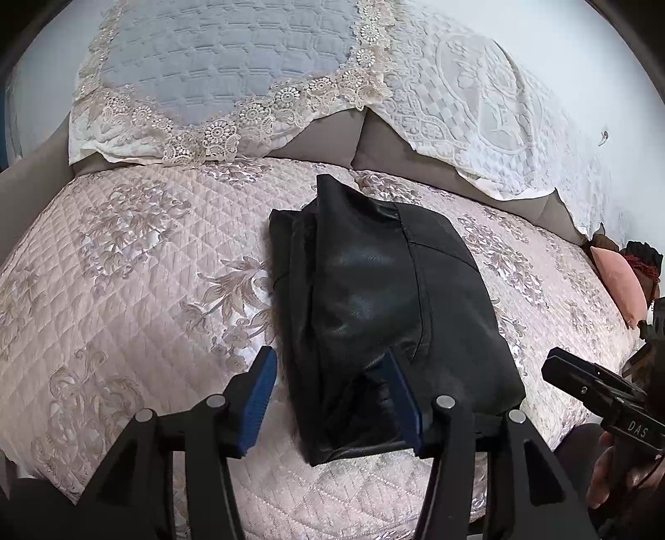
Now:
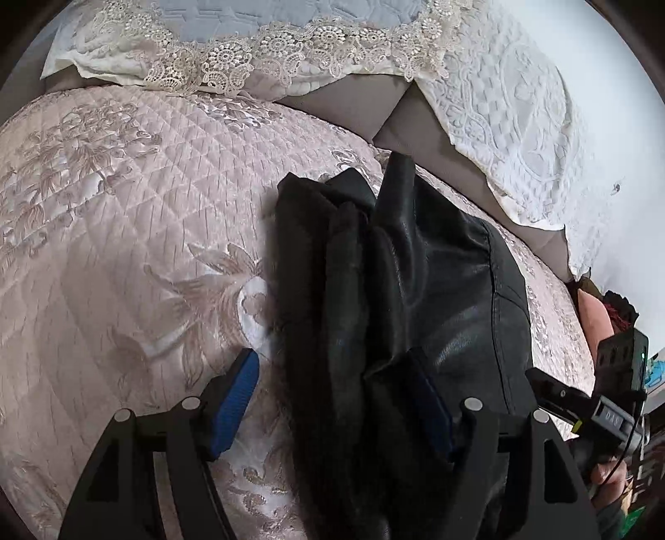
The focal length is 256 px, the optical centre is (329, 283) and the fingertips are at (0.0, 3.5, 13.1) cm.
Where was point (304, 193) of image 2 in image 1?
[284, 221]
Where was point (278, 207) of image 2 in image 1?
[270, 232]
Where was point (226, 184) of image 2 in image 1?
[238, 225]
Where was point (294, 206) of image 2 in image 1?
[279, 229]
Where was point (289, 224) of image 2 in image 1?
[278, 240]
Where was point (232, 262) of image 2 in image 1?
[246, 264]
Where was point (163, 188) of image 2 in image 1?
[200, 234]
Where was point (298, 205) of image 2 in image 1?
[283, 228]
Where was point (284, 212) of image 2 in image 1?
[274, 233]
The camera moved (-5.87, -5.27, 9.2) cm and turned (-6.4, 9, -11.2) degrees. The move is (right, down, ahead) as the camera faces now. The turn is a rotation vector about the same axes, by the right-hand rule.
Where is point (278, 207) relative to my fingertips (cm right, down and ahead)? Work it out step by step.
Same point in image 1: (270, 232)
Lens distortion: small
With the camera's turn undone = (270, 232) rotated by (6.4, -9, 11.2) degrees = (238, 183)
Disparity in x = 238 - 278 = -40 px
Pixels from centre = 238 - 329 = -91 px
Depth = (focal length * move right - pixels from centre * move ahead) / disparity = (256 * (-5.87) - (-91) * 9.2) / (-40) = (-1502.72 - (-837.2)) / (-40) = -665.52 / (-40) = 16.6 cm
Right of the camera ~ -3.5 cm
Down from the camera ~ -5.1 cm
From the fingertips = (right, down, depth) - fingertips = (-3.5, -5.1, 16.6) - (0.0, 3.5, 13.1) = (-3.5, -8.6, 3.5) cm
Is that point where the fingertips would close? no
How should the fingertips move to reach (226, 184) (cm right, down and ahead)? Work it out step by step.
Same point in image 1: (238, 225)
Lens distortion: too large to triangulate
Depth by eye ~ 17.0 cm
Right of the camera ~ -7.7 cm
Down from the camera ~ -7.4 cm
From the fingertips = (right, down, depth) - fingertips = (-7.7, -7.4, 17.0) - (0.0, 3.5, 13.1) = (-7.7, -10.9, 3.9) cm
Is that point where the fingertips would close? no
